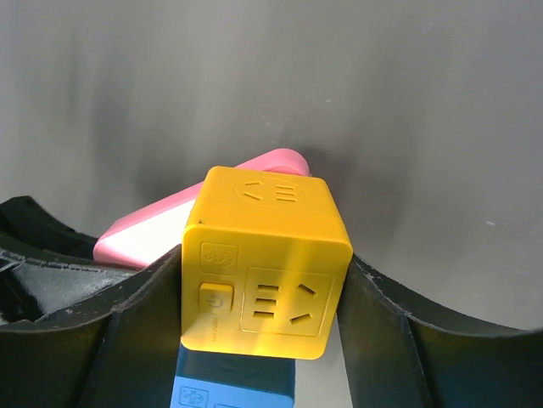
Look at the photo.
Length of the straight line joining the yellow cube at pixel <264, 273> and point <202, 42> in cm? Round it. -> 18 cm
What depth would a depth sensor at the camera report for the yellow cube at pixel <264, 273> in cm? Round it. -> 12 cm
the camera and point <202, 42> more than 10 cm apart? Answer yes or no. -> yes
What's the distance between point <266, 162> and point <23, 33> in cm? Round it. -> 30 cm
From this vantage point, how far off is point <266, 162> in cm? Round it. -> 17 cm
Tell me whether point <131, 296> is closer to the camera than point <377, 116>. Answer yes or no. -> yes
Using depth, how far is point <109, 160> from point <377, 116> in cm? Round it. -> 23 cm
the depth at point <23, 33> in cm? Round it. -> 31 cm
